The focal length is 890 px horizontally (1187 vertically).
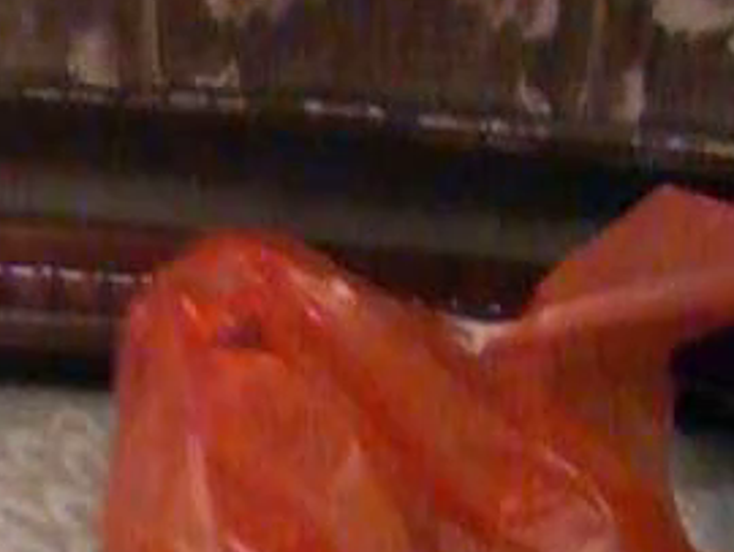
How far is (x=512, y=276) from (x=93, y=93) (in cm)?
41.2

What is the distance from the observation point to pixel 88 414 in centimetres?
79.8

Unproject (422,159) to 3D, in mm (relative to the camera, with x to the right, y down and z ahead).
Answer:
(43, -73, 775)

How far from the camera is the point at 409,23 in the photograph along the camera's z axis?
2.095 ft

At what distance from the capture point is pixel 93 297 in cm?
71.1

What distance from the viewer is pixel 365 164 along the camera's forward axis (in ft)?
2.498

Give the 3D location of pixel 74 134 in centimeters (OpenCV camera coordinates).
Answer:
(-22.7, -8.3, 67.2)

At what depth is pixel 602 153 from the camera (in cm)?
72.9

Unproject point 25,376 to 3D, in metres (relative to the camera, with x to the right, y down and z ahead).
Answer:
(-0.328, 0.071, 0.811)

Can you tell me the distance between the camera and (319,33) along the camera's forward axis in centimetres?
62.0

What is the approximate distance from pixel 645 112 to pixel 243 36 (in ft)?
1.015

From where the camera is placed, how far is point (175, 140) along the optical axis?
0.701 m

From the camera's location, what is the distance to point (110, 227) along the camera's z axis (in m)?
0.709

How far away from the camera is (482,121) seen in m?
0.676

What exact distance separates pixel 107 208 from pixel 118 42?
0.156 meters
